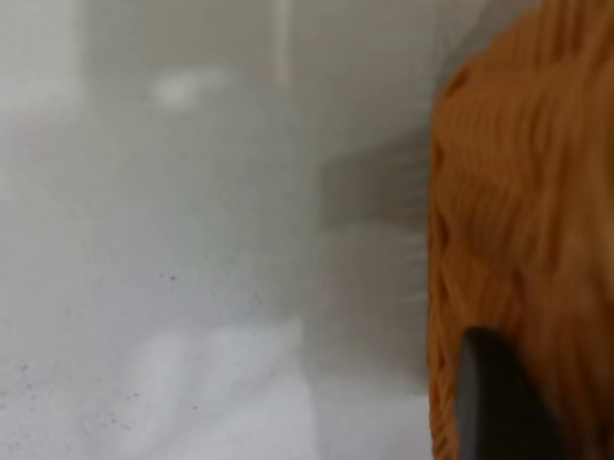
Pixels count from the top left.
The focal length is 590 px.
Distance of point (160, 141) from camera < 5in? No.
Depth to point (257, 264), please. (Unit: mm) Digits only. 179
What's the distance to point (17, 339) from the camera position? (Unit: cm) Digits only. 16.5
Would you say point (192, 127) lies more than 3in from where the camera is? Yes.
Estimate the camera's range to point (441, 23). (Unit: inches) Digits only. 6.6
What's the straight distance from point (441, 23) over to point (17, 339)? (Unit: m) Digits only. 0.149
